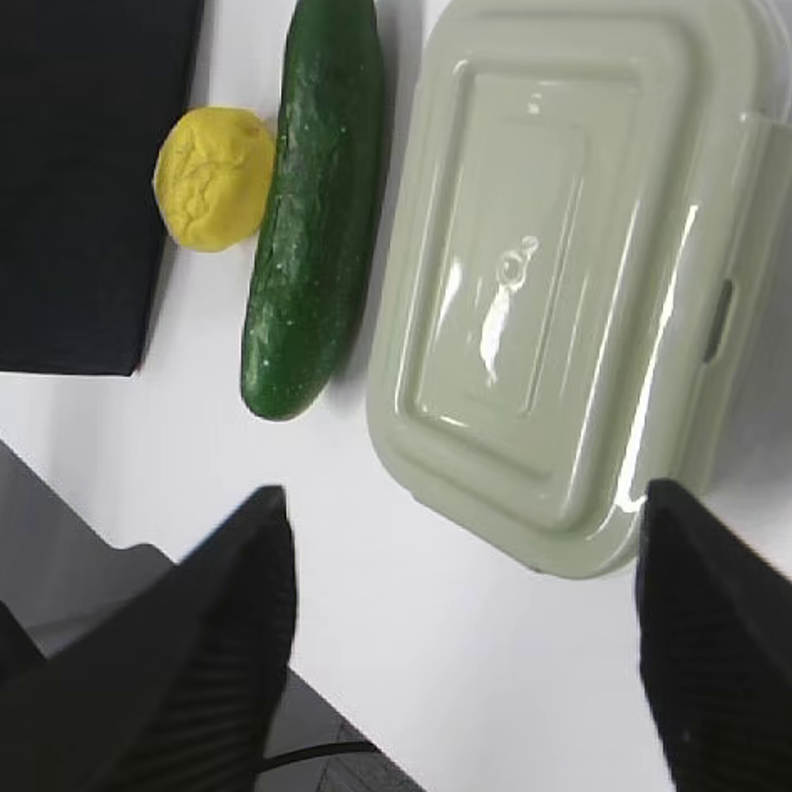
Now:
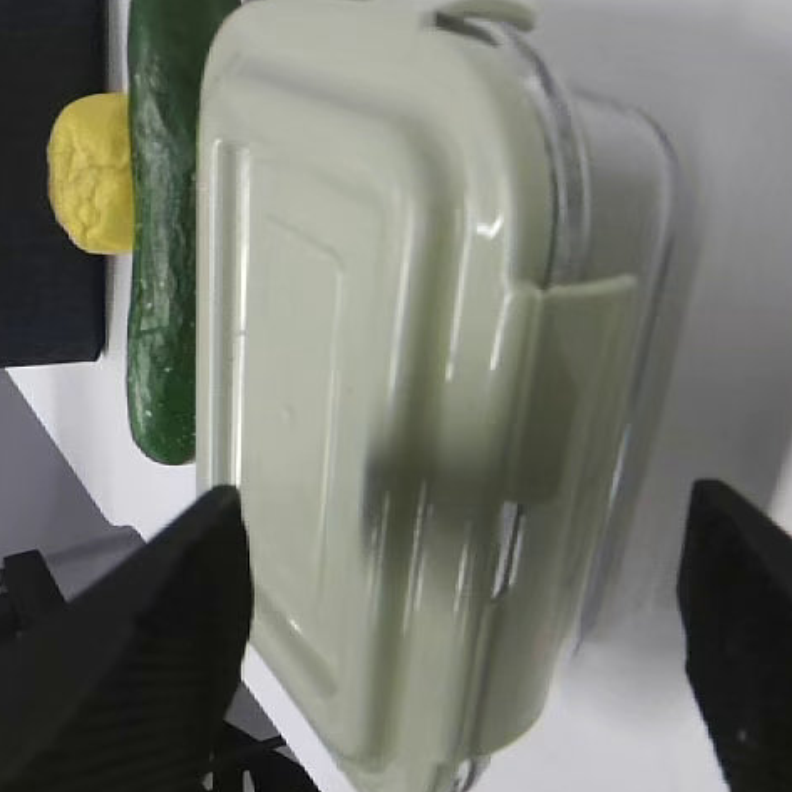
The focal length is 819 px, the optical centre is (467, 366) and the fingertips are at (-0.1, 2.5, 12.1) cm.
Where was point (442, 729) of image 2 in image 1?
[663, 454]
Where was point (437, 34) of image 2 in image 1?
out of view
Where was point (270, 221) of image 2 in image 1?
[509, 122]
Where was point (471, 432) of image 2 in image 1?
[710, 230]
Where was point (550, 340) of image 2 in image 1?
[768, 160]
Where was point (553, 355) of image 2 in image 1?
[766, 172]
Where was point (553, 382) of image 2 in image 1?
[763, 196]
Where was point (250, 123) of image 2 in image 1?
[499, 42]
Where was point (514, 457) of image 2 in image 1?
[735, 251]
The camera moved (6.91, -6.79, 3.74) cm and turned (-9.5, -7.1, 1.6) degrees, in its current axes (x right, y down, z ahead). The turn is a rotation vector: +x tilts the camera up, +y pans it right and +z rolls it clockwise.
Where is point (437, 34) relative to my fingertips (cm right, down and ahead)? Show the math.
In image 1: out of view, so can't triangulate
Depth ~ 11.8 cm
Right of the camera = (x - centre x) * depth / focal length = (437 - 467) * 11.8 / 819 = -0.4 cm
Down from the camera = (y - centre y) * depth / focal length = (34 - 366) * 11.8 / 819 = -4.8 cm
From the fingertips = (right, down, depth) - fingertips = (-0.4, -4.8, 11.8) - (-0.1, 2.5, 12.1) = (-0.3, -7.3, -0.3) cm
Between the fingers? no
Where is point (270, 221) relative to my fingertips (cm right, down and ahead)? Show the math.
In image 1: (509, 122)
Lens distortion: small
Without the rotation = (509, 122) rotated by (9.5, 7.1, -1.6) degrees = (609, -43)
Parallax in x = 609 - 270 = 339 px
Pixels from centre = 609 - 467 = 142 px
Depth = (focal length * move right - pixels from centre * move ahead) / parallax = (819 * 6.91 - 142 * 3.74) / 339 = (5659.29 - 531.08) / 339 = 5128.21 / 339 = 15.1 cm
Right of the camera = (x - centre x) * depth / focal length = (270 - 467) * 15.1 / 819 = -3.6 cm
Down from the camera = (y - centre y) * depth / focal length = (221 - 366) * 15.1 / 819 = -2.7 cm
From the fingertips = (right, down, depth) - fingertips = (-3.6, -2.7, 15.1) - (-0.1, 2.5, 12.1) = (-3.5, -5.2, 3.0) cm
Between the fingers? no
